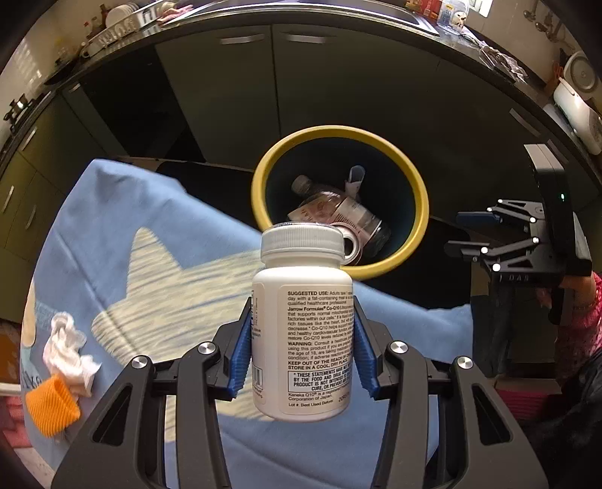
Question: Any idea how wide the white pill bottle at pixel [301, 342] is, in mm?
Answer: I'd put it at 41 millimeters.

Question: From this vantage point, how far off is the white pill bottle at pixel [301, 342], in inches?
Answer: Approximately 3.1 inches.

